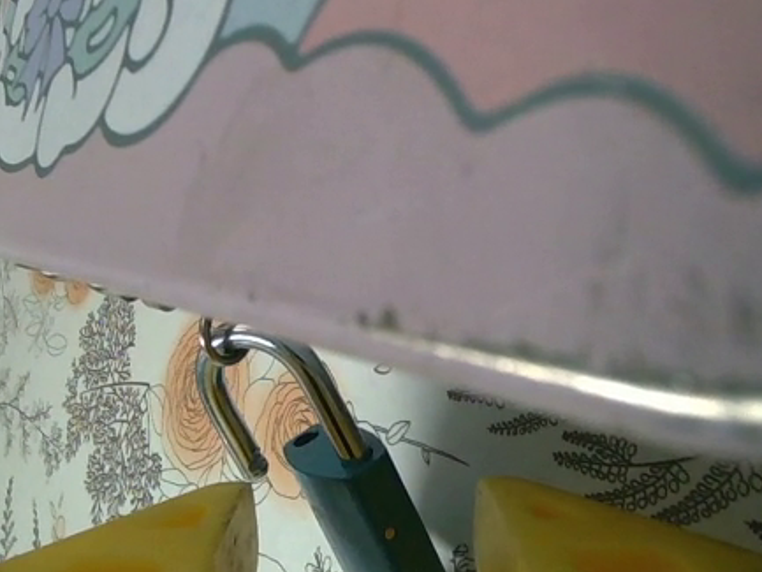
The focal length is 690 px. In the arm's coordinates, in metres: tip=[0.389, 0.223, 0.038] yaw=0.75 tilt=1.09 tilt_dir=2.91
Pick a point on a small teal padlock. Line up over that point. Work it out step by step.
Small teal padlock: at (373, 535)
Going straight down, the gripper lands at: (365, 511)
Error right in the picture: about 0.001 m
Error up in the picture: about -0.004 m
Picture right, in the arm's axes = (cos(yaw), sin(yaw)) = (cos(0.75), sin(0.75)) = (0.732, 0.682)
Picture up, in the arm's axes = (-sin(yaw), cos(yaw)) = (-0.682, 0.732)
Move = error right * picture right + error up * picture up = 0.001 * (0.732, 0.682) + (-0.004) * (-0.682, 0.732) = (0.003, -0.002) m
New position = tip + move = (0.389, 0.223) + (0.003, -0.002) = (0.392, 0.221) m
Length of the move = sqrt(0.003^2 + (-0.002)^2) = 0.004 m
Lined up to begin with (within 0.02 m)? 0.004 < 0.02, so yes
